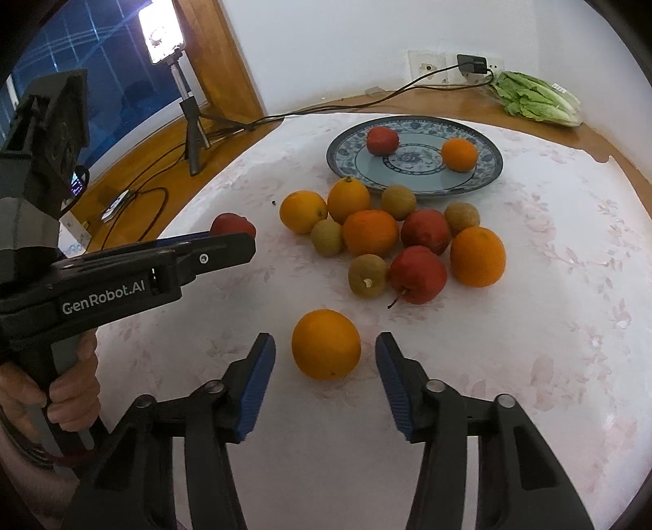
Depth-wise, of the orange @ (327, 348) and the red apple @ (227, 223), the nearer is the orange.
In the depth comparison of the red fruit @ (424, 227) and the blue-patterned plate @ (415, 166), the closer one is the red fruit.
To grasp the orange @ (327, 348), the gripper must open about 0.032 m.
